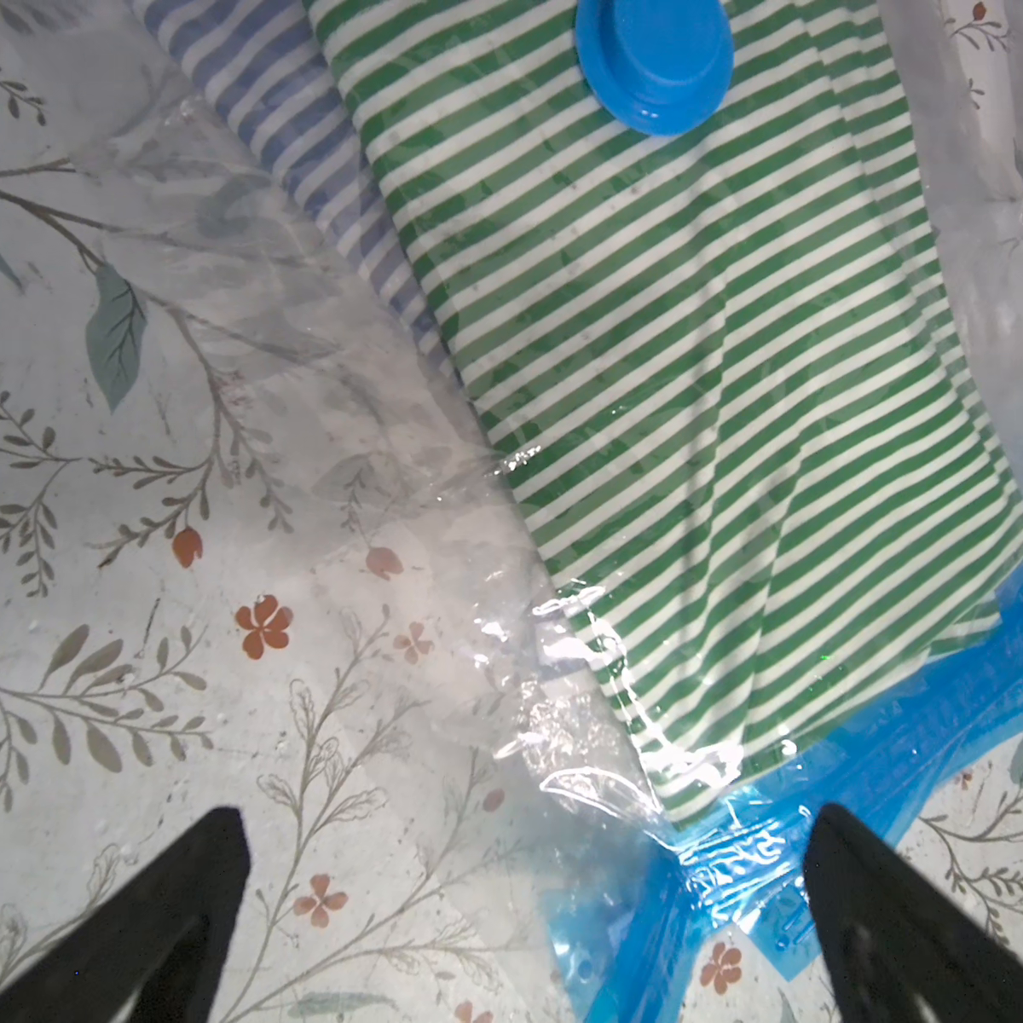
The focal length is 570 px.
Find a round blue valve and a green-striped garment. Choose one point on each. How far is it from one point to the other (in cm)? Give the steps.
Round blue valve: at (656, 48), depth ~ 17.4 cm
Green-striped garment: at (690, 303), depth ~ 19.0 cm
Gap in the image plane ~ 6.9 cm
Depth gap = 19.0 - 17.4 = 1.6 cm
Distance = sqrt(gap in the image plane**2 + depth gap**2) = sqrt(6.9**2 + 1.6**2) = 7.1 cm
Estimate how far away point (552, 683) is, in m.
0.198
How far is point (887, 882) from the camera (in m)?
0.076
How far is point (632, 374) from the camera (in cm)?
18.6
